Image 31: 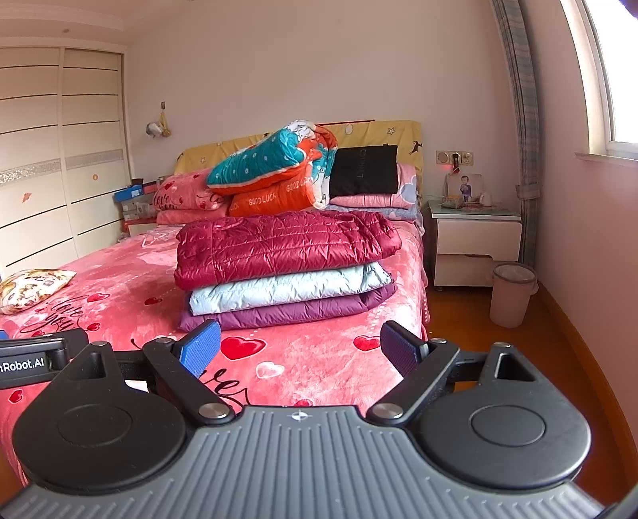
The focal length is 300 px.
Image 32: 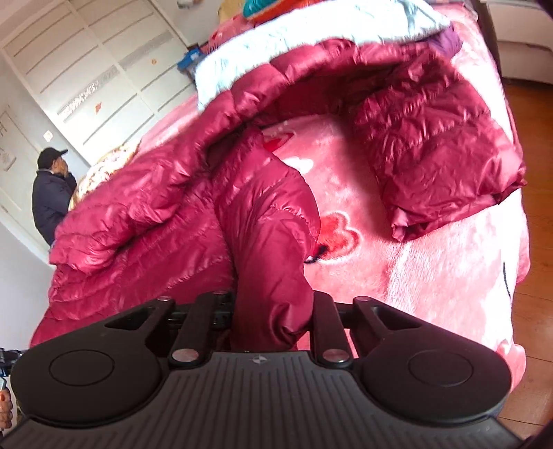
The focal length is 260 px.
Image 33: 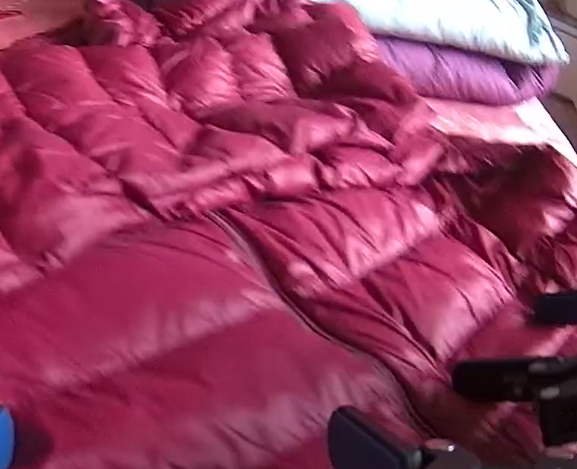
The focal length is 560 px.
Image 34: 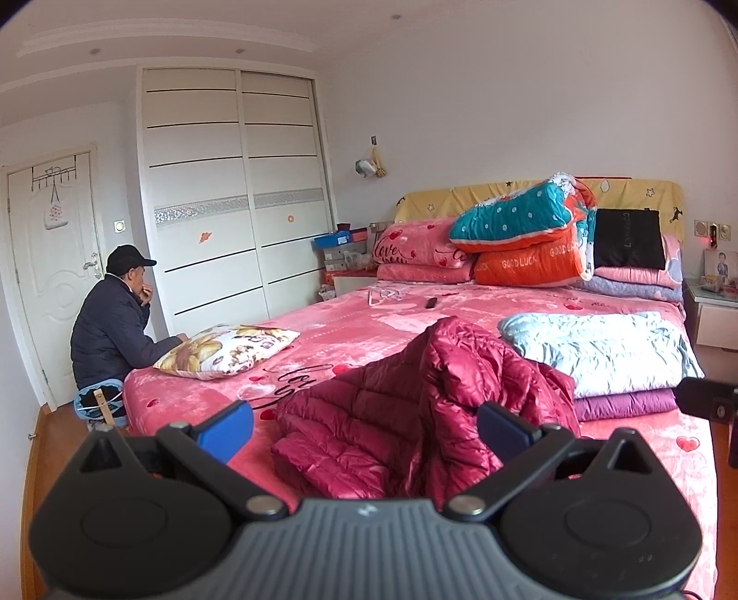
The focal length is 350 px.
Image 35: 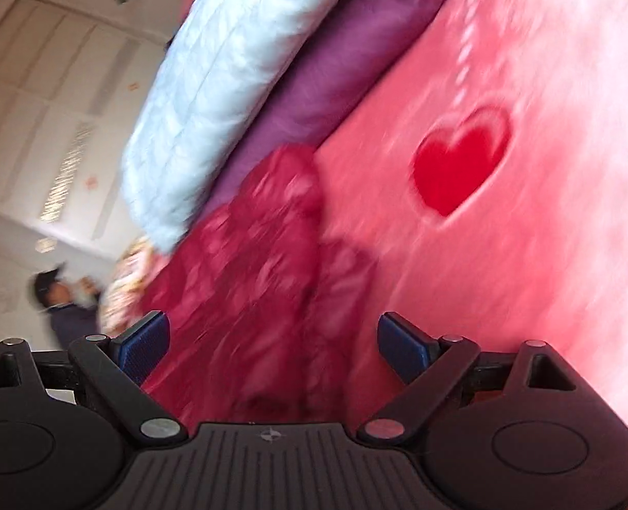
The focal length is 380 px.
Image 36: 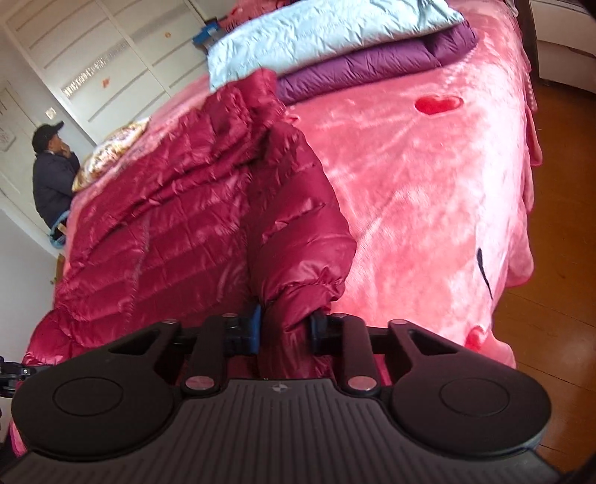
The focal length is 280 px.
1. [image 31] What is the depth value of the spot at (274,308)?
About 0.66 meters
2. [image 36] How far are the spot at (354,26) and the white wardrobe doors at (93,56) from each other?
About 2.41 meters
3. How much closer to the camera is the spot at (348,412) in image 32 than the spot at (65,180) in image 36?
1.08 meters
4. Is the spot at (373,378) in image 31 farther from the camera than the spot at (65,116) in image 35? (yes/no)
No
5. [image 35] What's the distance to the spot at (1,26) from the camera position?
About 1.69 meters
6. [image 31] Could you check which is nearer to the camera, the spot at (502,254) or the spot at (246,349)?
The spot at (246,349)
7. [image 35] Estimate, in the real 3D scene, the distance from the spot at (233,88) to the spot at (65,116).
About 2.48 meters
